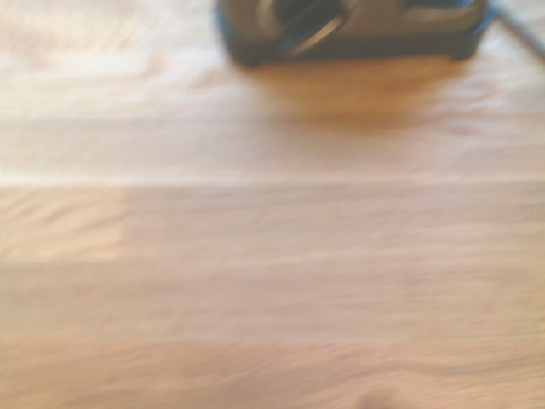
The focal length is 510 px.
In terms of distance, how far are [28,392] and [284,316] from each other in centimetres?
15.8

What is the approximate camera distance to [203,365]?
30.8cm

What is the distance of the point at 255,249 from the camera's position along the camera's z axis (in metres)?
0.325

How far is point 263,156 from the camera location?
34.0 centimetres

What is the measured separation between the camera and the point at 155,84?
1.176 ft

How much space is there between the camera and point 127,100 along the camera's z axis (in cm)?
35.6

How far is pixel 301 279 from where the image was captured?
0.318 meters

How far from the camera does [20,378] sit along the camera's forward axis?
0.311 metres

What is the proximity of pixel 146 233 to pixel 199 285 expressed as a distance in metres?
0.048

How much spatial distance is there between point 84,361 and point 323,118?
21.3 cm

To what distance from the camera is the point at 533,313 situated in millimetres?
306

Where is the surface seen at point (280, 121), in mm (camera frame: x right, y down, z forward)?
(5, -53, 347)

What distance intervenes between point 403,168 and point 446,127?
40mm

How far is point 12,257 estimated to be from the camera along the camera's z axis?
331mm

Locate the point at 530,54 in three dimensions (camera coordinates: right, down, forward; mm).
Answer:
(172, -97, 349)

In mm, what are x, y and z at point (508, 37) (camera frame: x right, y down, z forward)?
(159, -109, 352)

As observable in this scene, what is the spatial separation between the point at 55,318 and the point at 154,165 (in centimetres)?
11.2

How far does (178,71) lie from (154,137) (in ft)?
0.168
